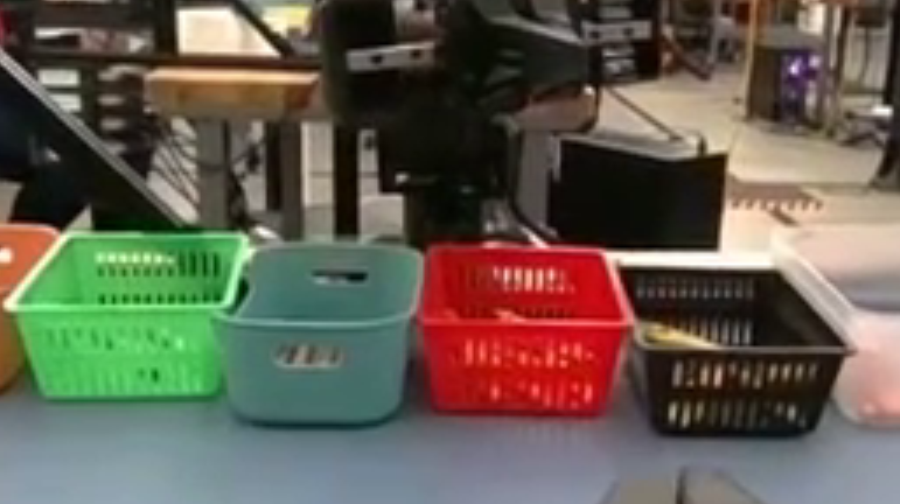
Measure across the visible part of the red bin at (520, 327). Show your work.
True span: about 10.8 cm
Edge pixels: (418, 329), (628, 329)
Apparent span = 628 - 418 = 210 px
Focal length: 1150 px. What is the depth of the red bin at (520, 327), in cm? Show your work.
Depth = focal length * true span / apparent span = 1150 * 10.8 / 210 = 59.1 cm
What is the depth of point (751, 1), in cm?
495.5
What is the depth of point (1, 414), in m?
0.577
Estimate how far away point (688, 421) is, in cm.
58.6
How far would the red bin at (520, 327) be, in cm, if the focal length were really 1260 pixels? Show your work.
Depth = focal length * true span / apparent span = 1260 * 10.8 / 210 = 64.8 cm
